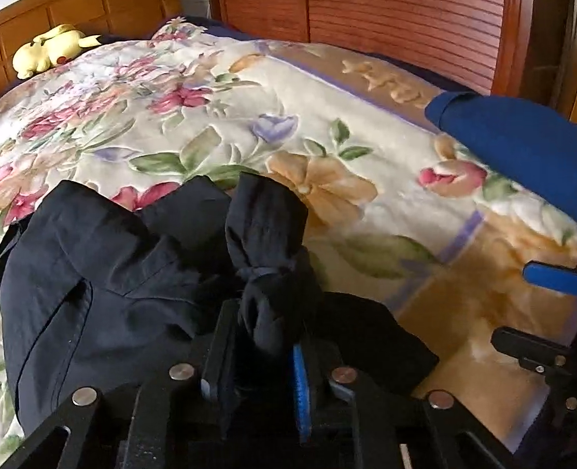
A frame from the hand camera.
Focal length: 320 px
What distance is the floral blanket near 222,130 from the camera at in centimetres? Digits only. 47.0
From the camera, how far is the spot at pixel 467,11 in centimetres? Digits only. 45.9
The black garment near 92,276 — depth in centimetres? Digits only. 15.1
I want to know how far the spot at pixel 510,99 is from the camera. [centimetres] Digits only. 34.4
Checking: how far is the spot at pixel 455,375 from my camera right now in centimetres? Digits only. 18.6
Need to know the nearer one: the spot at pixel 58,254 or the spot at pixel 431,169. spot at pixel 58,254
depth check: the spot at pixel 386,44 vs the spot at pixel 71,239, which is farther spot at pixel 386,44
